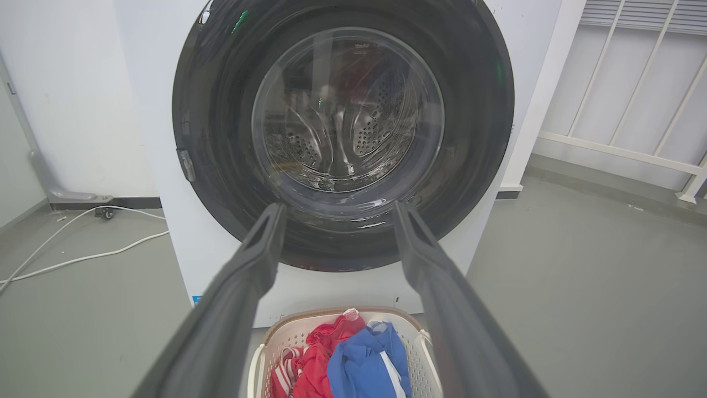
The z-distance from the camera to the door at x=221, y=139 is 0.387 m.
The z-distance from the camera to point x=47, y=71 is 0.780 m.
The vector from point x=471, y=127 to the door at x=221, y=139 has a length of 0.371 m.
The actual distance between point x=347, y=210 and point x=639, y=299 is close to 0.977 m.
